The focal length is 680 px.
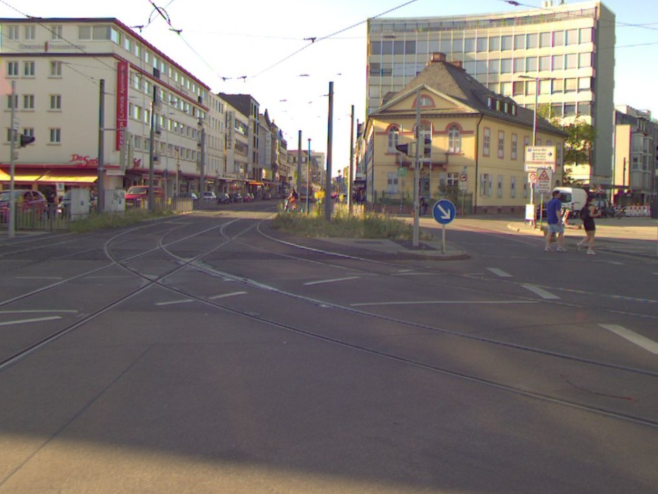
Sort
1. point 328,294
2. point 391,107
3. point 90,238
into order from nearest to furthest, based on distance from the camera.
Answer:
1. point 328,294
2. point 90,238
3. point 391,107

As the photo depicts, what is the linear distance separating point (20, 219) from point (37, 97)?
126 feet

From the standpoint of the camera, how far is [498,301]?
32.8 ft

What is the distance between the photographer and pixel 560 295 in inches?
421

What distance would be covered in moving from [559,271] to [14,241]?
13697 mm

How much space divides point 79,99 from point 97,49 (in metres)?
4.48

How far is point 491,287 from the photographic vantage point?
11.6m

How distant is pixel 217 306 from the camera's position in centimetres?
900

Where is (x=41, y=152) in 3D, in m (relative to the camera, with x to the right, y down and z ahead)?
(-25.07, -7.86, 57.37)

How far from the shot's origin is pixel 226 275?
12181mm

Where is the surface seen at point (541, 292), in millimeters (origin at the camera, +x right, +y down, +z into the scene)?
(3292, 673, 10860)

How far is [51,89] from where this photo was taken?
56.9m

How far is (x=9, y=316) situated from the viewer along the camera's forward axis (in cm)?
789

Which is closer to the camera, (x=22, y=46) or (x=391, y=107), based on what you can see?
(x=22, y=46)

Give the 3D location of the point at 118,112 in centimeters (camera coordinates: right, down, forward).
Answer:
(-1830, -1120, 5740)

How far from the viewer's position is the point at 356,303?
954cm

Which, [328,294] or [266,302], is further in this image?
[328,294]

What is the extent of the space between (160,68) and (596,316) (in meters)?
69.3

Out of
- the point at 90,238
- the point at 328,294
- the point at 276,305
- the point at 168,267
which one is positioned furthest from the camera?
the point at 90,238

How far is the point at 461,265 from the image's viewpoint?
1492 cm

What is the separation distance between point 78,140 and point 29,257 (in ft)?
152

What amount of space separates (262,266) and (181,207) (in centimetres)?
3147

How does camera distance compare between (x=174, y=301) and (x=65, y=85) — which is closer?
(x=174, y=301)
